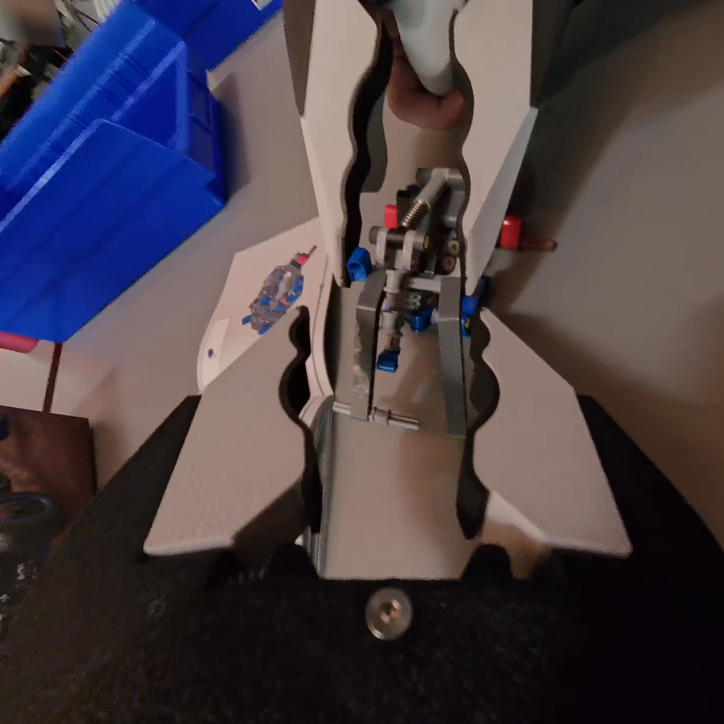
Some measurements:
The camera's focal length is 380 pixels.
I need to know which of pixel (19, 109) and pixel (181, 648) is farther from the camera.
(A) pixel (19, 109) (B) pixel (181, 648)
A
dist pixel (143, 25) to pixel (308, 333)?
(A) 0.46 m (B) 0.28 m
A
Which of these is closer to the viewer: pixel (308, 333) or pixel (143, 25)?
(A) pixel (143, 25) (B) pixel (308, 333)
B
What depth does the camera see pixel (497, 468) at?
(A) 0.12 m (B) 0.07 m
B
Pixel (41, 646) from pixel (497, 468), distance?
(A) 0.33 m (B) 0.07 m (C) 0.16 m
B
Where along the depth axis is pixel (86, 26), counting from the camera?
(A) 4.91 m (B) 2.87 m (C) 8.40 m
B
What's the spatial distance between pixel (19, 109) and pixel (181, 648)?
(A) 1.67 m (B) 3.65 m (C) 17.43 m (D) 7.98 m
B
